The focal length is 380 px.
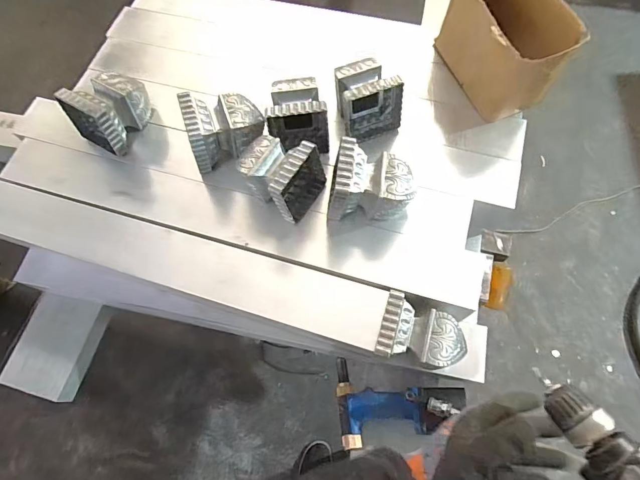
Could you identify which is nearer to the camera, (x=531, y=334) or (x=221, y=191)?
(x=221, y=191)

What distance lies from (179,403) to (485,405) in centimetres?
121.2

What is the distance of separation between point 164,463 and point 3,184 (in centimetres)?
100.5

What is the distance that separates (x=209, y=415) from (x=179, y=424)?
0.10 metres

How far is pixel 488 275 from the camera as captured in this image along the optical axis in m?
0.87

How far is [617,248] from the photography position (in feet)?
4.75

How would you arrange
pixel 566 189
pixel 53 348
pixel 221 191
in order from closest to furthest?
pixel 221 191
pixel 53 348
pixel 566 189

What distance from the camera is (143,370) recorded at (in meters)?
1.36

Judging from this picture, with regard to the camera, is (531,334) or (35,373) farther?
(531,334)

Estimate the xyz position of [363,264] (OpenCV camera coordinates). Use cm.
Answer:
(8.4, 4.8, 74.6)

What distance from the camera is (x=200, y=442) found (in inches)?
50.12

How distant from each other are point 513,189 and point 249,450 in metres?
1.13

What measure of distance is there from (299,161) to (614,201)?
4.837 feet

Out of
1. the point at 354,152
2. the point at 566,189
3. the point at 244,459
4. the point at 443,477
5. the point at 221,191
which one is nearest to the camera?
the point at 443,477

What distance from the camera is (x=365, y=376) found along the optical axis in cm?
76.4

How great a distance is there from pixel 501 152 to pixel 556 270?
87.4 cm

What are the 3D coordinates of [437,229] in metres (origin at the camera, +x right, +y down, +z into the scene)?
(0.214, -0.019, 0.703)

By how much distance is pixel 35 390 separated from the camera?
0.82 m

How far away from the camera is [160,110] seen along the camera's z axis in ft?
2.68

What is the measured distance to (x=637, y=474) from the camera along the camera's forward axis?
0.29 meters

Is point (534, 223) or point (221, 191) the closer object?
point (221, 191)

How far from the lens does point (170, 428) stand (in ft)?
4.23

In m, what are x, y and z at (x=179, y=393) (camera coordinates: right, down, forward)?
(-0.485, 0.530, 1.332)
